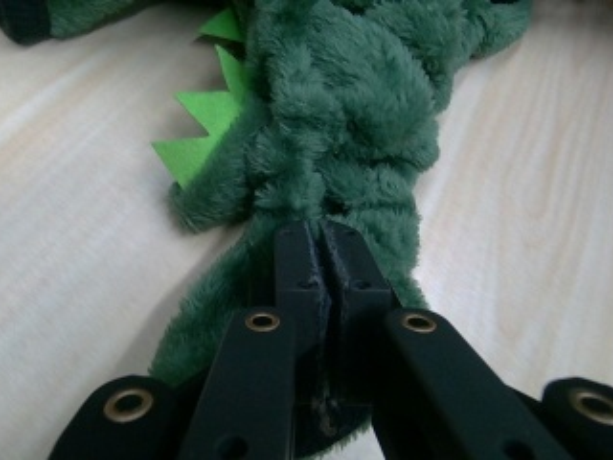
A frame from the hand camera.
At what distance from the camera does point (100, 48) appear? Roughly 13.3 cm.
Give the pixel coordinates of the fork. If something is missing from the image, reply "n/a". n/a
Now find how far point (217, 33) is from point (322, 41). Roughly 5.9 cm.
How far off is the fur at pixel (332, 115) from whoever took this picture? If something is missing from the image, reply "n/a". Roughly 10.1 cm.
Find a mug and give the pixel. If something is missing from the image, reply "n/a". n/a
